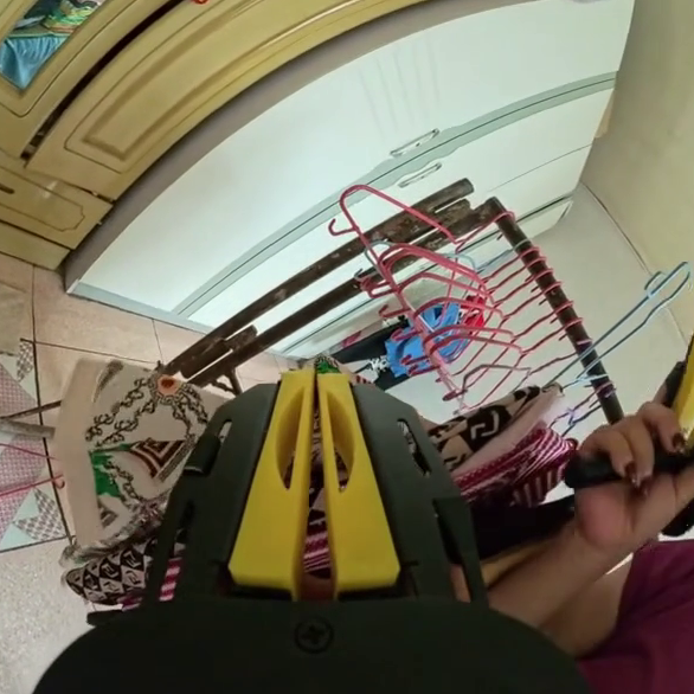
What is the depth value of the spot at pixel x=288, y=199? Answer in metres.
1.490
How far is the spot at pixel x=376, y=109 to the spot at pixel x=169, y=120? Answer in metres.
0.809
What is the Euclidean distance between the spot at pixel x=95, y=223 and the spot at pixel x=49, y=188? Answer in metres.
0.305
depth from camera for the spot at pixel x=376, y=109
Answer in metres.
1.217
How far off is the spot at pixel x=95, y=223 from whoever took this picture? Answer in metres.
1.169
